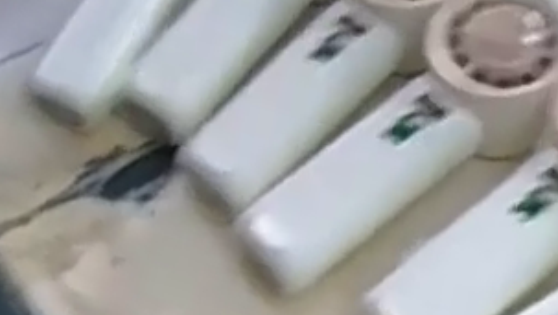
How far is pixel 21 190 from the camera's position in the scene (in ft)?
1.630

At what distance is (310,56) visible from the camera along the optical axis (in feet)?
1.611

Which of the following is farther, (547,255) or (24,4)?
(24,4)

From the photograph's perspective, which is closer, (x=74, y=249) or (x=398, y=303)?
(x=398, y=303)

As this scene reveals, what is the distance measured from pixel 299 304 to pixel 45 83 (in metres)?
0.146

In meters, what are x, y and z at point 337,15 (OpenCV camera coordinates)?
(0.025, -0.060, 0.500)

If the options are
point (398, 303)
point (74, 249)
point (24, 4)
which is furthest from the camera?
point (24, 4)

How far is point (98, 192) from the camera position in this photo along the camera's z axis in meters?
0.496

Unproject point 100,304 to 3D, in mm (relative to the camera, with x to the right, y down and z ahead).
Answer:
(-68, 57, 460)

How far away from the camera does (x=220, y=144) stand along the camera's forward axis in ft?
1.541

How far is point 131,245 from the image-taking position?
0.478 meters

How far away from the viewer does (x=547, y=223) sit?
43.9 centimetres

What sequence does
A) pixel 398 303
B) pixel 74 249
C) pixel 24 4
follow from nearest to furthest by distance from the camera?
pixel 398 303, pixel 74 249, pixel 24 4

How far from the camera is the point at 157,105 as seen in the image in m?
0.491

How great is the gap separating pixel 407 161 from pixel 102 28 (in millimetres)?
149

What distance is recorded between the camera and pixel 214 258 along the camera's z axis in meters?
0.468

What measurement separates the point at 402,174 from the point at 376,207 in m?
0.017

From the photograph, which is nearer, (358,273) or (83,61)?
(358,273)

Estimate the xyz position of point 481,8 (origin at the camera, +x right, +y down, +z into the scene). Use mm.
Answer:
(83, -61, 477)

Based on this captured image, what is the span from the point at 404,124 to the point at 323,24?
6.3cm

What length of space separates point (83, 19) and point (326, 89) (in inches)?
4.41

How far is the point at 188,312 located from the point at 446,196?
0.376 feet

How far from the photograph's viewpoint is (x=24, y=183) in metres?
0.498
